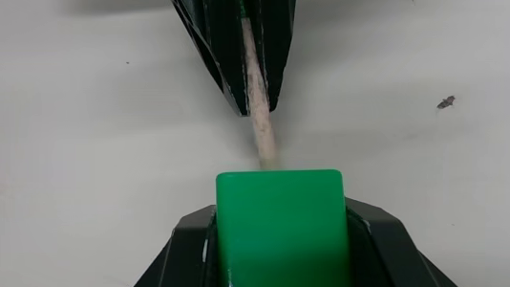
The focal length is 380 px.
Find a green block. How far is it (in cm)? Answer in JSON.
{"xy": [282, 220], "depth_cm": 7.8}
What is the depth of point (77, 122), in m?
0.119
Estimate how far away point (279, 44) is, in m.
0.092
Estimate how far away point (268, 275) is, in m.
0.075
